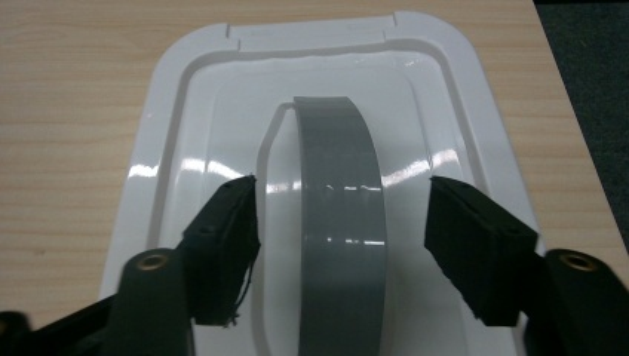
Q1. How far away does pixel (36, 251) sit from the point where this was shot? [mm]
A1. about 143 millimetres

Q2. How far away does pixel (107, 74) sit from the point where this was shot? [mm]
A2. about 184 millimetres

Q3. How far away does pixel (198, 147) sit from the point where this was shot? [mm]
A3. about 159 millimetres

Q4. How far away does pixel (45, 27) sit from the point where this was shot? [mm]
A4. about 203 millimetres

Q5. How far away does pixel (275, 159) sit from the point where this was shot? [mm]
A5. about 154 millimetres

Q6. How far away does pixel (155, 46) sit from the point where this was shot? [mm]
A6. about 191 millimetres

